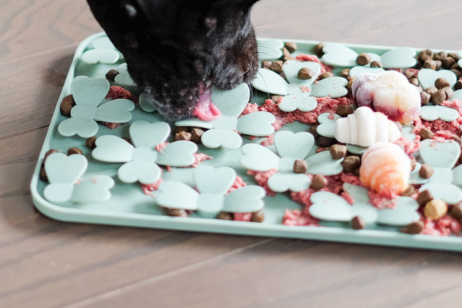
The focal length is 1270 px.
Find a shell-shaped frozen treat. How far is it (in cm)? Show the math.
Pixel: (388, 95)
Opposite edges: (353, 81), (421, 108)
Span in pixels = sqrt((421 - 353)^2 + (108 - 81)^2) = 73 px
Actual span: about 4.5 cm
Distance from the camera = focal length * actual span / span in pixels = 1270 * 4.5 / 73 = 78.3 cm
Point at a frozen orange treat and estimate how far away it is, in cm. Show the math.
Pixel: (385, 169)
Opposite edges: (373, 145), (398, 194)
Span in pixels = sqrt((398 - 373)^2 + (194 - 145)^2) = 55 px
Actual span: about 3.1 cm
Distance from the camera = focal length * actual span / span in pixels = 1270 * 3.1 / 55 = 71.6 cm
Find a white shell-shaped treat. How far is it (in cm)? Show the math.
Pixel: (366, 128)
Opposite edges: (334, 128), (399, 129)
Span in pixels = sqrt((399 - 334)^2 + (129 - 128)^2) = 65 px
Actual span: about 3.8 cm
Distance from the camera = focal length * actual span / span in pixels = 1270 * 3.8 / 65 = 74.2 cm
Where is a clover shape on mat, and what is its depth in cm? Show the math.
Pixel: (210, 194)
Opposite edges: (154, 192), (264, 195)
Span in pixels = sqrt((264 - 154)^2 + (195 - 192)^2) = 110 px
Actual span: about 6.2 cm
Distance from the camera = focal length * actual span / span in pixels = 1270 * 6.2 / 110 = 71.6 cm
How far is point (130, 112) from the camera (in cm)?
79.1
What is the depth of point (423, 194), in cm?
70.2
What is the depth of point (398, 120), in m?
0.771
